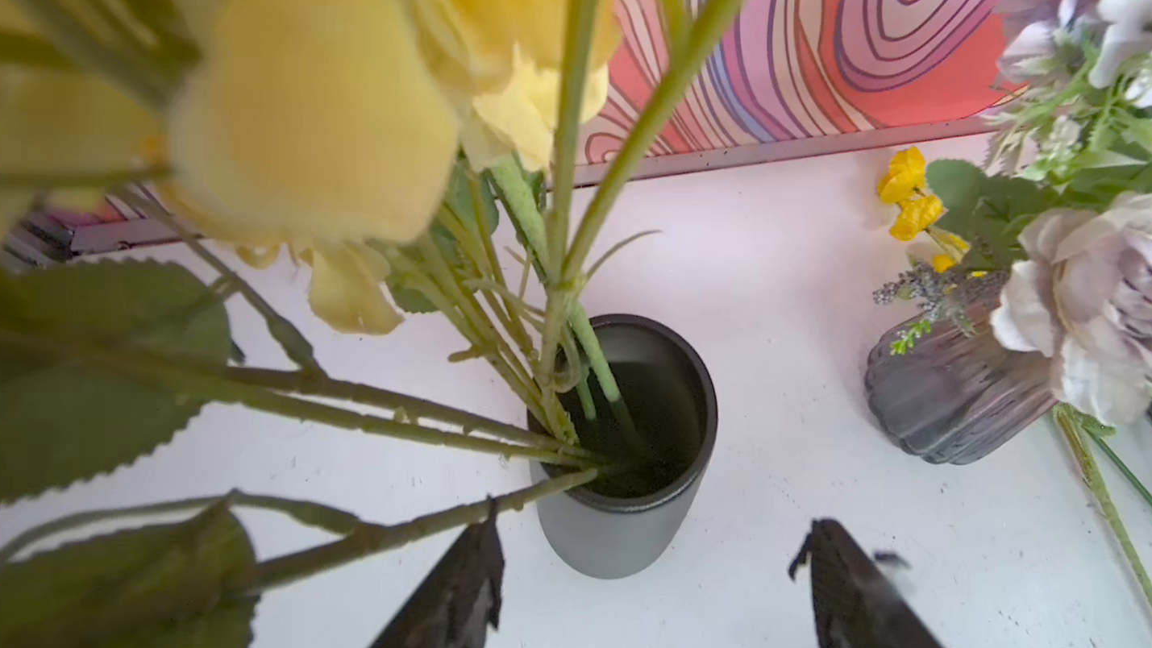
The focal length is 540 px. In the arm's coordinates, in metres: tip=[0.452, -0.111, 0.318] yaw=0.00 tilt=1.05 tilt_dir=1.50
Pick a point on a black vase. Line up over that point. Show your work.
Black vase: pixel (665, 369)
Going straight down, the gripper lands at: (592, 604)
Error right in the image ~ 0.019 m
Error up in the image ~ 0.073 m
Image right, in the arm's axes = (cos(yaw), sin(yaw)) = (cos(0.00), sin(0.00)) = (1.000, 0.000)
Image up, in the arm's axes = (-sin(yaw), cos(yaw)) = (0.000, 1.000)
Move = error right * image right + error up * image up = 0.019 * (1.000, 0.000) + 0.073 * (0.000, 1.000) = (0.019, 0.073) m
Goal = tip + move = (0.452, -0.111) + (0.019, 0.073) = (0.471, -0.038) m
Length of the move = sqrt(0.019**2 + 0.073**2) = 0.075 m
Already lined up (within 0.02 m)? 0.075 >= 0.02, so no
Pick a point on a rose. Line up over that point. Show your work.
Rose: pixel (1127, 299)
Going straight down, the gripper lands at: (592, 604)
Error right in the image ~ 0.140 m
Error up in the image ~ 0.063 m
Image right, in the arm's axes = (cos(yaw), sin(yaw)) = (cos(0.00), sin(0.00)) = (1.000, 0.000)
Image up, in the arm's axes = (-sin(yaw), cos(yaw)) = (0.000, 1.000)
Move = error right * image right + error up * image up = 0.140 * (1.000, 0.000) + 0.063 * (0.000, 1.000) = (0.140, 0.063) m
Goal = tip + move = (0.452, -0.111) + (0.140, 0.063) = (0.592, -0.048) m
Length of the move = sqrt(0.140**2 + 0.063**2) = 0.154 m
Already lined up (within 0.02 m)? 0.154 >= 0.02, so no
